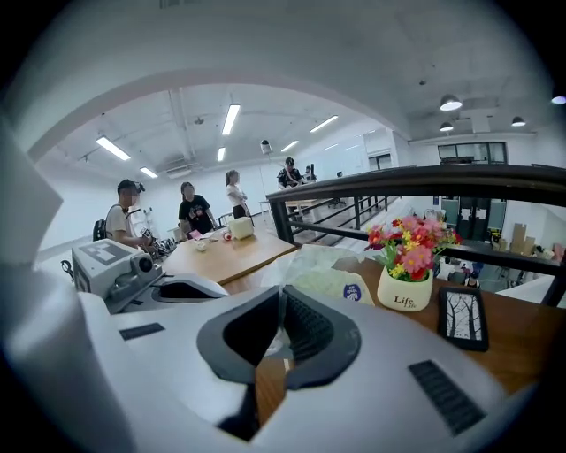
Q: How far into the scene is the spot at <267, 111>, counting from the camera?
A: ~315.4 cm
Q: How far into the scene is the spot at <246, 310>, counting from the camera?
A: ~6.9 cm
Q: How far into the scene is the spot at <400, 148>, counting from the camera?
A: ~321.7 cm
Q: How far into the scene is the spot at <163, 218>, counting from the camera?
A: ~428.0 cm
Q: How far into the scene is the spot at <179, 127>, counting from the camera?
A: ~255.7 cm
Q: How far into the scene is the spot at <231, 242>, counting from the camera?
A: ~90.6 cm
